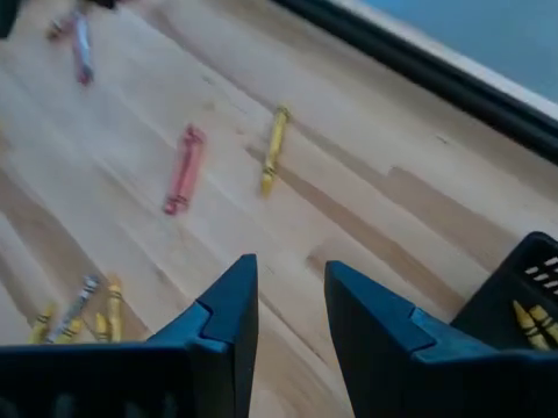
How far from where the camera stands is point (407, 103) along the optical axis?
335mm

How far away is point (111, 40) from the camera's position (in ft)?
1.43

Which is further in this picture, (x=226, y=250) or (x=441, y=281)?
(x=226, y=250)

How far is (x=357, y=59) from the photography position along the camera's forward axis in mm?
358

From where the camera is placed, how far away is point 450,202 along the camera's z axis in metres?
0.31

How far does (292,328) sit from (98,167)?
0.26 metres

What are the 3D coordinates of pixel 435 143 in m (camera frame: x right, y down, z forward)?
(0.131, -0.055, 0.321)

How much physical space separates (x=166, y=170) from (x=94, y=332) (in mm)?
166

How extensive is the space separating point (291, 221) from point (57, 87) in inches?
12.95

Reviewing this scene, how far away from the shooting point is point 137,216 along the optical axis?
36.3 centimetres

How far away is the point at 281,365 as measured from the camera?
0.982 feet

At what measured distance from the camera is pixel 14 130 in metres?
0.43

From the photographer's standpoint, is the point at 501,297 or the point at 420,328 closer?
the point at 420,328

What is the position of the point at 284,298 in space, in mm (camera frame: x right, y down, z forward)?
(4, 74, 313)

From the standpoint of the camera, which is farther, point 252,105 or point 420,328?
point 252,105

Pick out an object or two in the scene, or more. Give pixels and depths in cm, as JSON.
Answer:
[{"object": "black tray", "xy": [549, 289], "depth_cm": 26.6}]

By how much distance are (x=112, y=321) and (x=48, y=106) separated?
0.881 ft

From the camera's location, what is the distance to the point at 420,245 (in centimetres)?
30.2
